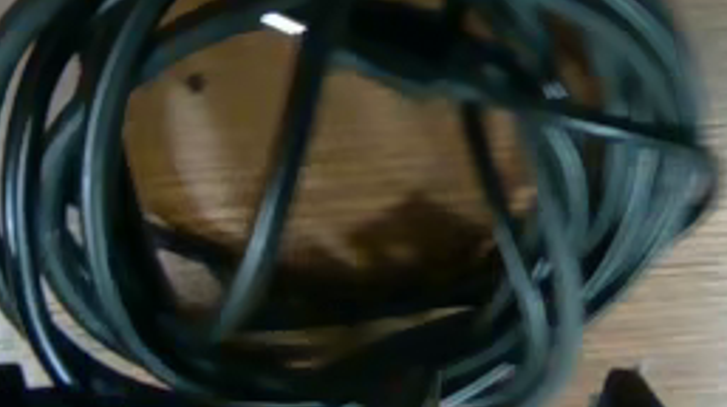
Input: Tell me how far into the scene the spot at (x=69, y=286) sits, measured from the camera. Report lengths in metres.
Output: The spot at (x=69, y=286) sits about 0.137 m away.
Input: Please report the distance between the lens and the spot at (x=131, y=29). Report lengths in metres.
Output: 0.114 m or so.
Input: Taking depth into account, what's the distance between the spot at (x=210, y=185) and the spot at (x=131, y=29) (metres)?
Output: They're about 0.046 m apart.
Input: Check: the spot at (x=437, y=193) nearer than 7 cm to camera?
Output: No
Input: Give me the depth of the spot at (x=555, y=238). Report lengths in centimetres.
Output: 13.8 cm or so.
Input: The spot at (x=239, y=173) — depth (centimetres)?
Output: Looks like 15.6 cm.
